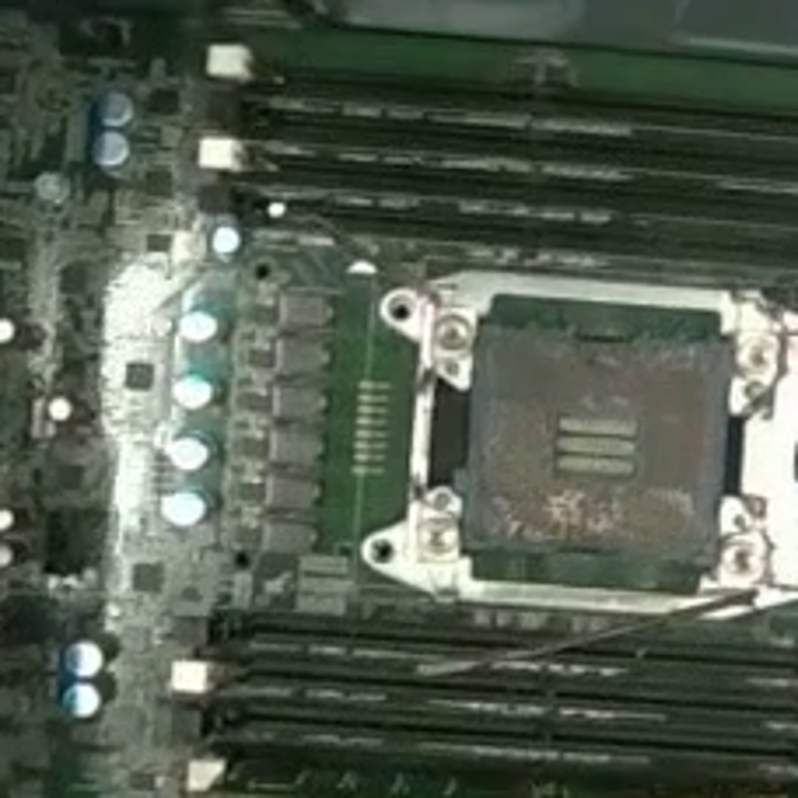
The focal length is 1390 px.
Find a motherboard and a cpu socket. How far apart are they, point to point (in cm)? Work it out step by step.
Motherboard: pixel (379, 421), depth ≈ 32.2 cm
Cpu socket: pixel (614, 428), depth ≈ 32.1 cm
Difference across the image ≈ 5.4 cm
Depth difference = 32.2 − 32.1 = 0.1 cm
Total distance = √(difference across the image² + depth difference²) = √(5.4² + 0.1²) = 5.4 cm
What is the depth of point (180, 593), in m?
0.322
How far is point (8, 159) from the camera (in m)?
0.320
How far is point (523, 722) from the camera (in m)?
0.323
